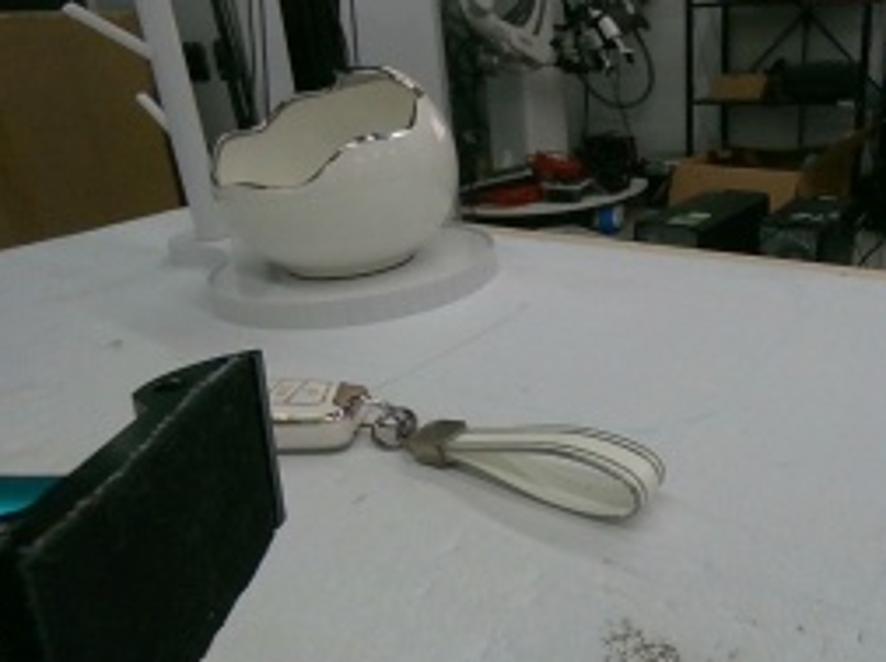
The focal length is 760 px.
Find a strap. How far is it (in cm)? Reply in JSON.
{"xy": [509, 457], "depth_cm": 24.7}
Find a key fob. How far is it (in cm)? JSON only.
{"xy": [313, 404], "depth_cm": 27.3}
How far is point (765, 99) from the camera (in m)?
2.901
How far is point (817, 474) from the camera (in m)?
0.233
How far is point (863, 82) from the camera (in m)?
2.669
